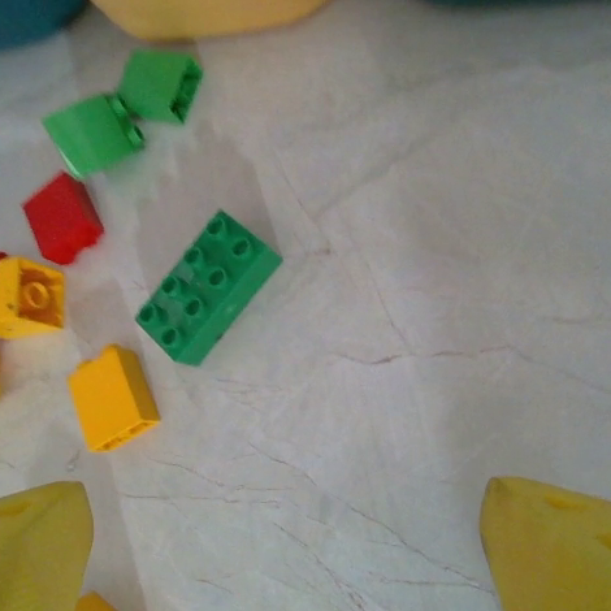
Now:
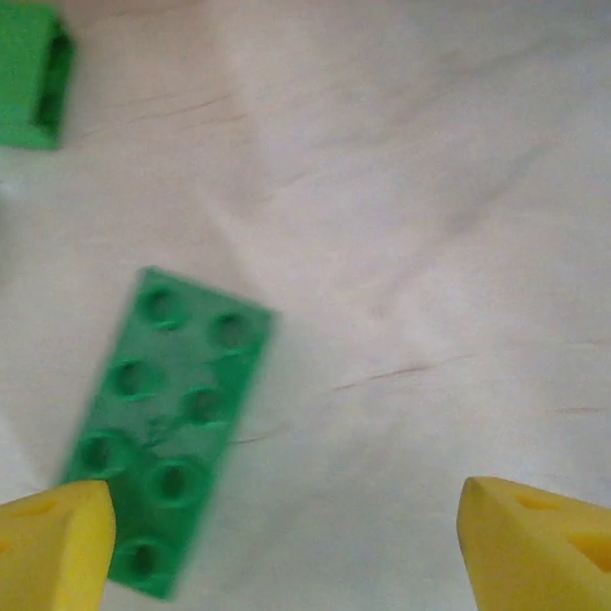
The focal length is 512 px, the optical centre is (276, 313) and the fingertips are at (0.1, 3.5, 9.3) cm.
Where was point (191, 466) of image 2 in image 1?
[202, 299]
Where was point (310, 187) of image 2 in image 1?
[297, 149]
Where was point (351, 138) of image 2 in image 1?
[326, 123]
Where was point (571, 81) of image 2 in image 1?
[463, 95]
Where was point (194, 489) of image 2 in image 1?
[201, 311]
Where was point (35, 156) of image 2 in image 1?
[173, 128]
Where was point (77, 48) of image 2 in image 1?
[203, 76]
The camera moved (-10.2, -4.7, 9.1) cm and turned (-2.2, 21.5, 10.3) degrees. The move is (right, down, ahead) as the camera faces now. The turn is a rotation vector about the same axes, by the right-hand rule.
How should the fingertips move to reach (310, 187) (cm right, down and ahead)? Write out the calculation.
In image 1: (297, 149)
Lens distortion: small
Corrected for the turn = (297, 149) rotated by (2.2, -21.5, -10.3) degrees = (63, 132)
Disparity in x = 63 - 310 = -247 px
Pixels from centre = 63 - 276 = -213 px
Depth = (focal length · move right - pixels from centre · move ahead) / disparity = (512 · (-10.2) - (-213) · 9.1) / (-247) = (-5222.4 - (-1938.3)) / (-247) = -3284.1 / (-247) = 13.3 cm
Right of the camera = (x - centre x) · depth / focal length = (310 - 276) · 13.3 / 512 = 0.9 cm
Down from the camera = (y - centre y) · depth / focal length = (187 - 313) · 13.3 / 512 = -3.3 cm
From the fingertips = (right, down, depth) - fingertips = (0.9, -3.3, 13.3) - (0.1, 3.5, 9.3) = (0.8, -6.8, 4.0) cm
Would closing now pinch that exact spot? no
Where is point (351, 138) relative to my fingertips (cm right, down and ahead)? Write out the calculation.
In image 1: (326, 123)
Lens distortion: small
Corrected for the turn = (326, 123) rotated by (2.2, -21.5, -10.3) degrees = (90, 102)
Disparity in x = 90 - 351 = -261 px
Pixels from centre = 90 - 276 = -186 px
Depth = (focal length · move right - pixels from centre · move ahead) / disparity = (512 · (-10.2) - (-186) · 9.1) / (-261) = (-5222.4 - (-1692.6)) / (-261) = -3529.8 / (-261) = 13.5 cm
Right of the camera = (x - centre x) · depth / focal length = (351 - 276) · 13.5 / 512 = 2.0 cm
Down from the camera = (y - centre y) · depth / focal length = (138 - 313) · 13.5 / 512 = -4.6 cm
From the fingertips = (right, down, depth) - fingertips = (2.0, -4.6, 13.5) - (0.1, 3.5, 9.3) = (1.9, -8.1, 4.2) cm
Would closing now pinch that exact spot? no
